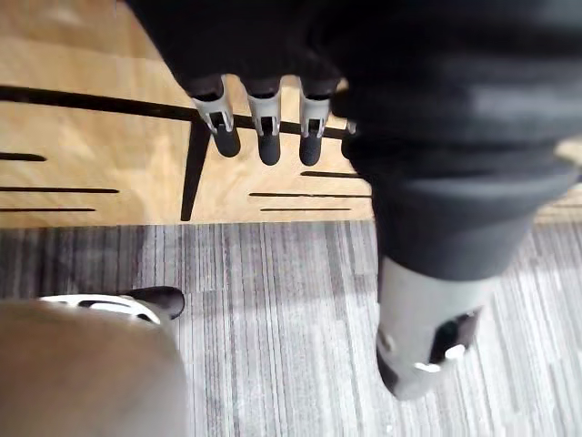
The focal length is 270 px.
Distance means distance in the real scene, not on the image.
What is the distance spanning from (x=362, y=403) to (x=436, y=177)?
0.792 metres

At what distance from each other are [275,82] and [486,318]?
105.6 cm

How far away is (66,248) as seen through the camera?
542mm

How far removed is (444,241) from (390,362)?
0.163 feet

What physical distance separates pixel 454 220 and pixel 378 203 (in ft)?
0.060

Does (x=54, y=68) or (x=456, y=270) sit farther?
(x=54, y=68)

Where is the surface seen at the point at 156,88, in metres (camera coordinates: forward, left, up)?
(0.176, 0.090, 0.088)

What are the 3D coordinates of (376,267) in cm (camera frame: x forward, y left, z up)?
(78.2, -22.1, -11.7)

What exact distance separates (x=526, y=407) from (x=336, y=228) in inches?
34.22

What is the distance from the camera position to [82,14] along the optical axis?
128 mm

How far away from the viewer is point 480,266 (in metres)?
0.070

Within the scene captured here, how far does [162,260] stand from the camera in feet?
1.956

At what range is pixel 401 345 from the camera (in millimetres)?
87

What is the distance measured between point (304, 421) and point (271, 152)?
688 millimetres

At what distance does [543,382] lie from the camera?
927 mm

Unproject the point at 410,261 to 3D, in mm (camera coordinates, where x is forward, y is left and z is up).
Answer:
(75, -31, -10)

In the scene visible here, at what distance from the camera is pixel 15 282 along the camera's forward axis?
50.5cm

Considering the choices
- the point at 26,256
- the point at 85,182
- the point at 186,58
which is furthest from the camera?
the point at 26,256

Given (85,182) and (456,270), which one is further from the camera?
(85,182)

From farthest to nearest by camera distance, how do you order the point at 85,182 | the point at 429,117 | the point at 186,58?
the point at 85,182 > the point at 186,58 > the point at 429,117

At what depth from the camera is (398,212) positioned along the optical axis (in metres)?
0.070

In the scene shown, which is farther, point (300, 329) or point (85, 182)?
point (300, 329)

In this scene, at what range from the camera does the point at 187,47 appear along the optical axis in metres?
0.074
